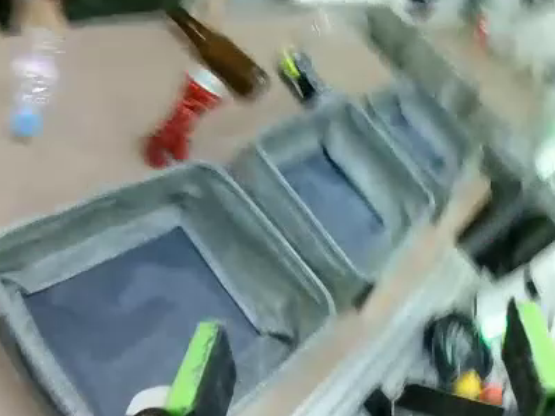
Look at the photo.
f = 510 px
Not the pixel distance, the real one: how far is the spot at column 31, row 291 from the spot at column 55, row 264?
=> 3.6 centimeters.
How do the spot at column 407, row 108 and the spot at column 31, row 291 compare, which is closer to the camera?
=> The spot at column 31, row 291.
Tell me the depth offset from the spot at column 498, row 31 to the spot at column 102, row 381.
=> -208.6 centimeters.
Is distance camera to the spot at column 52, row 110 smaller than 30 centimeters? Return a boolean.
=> False
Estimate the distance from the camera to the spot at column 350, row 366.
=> 76.4 centimeters.
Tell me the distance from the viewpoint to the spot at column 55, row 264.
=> 44.4 centimeters.
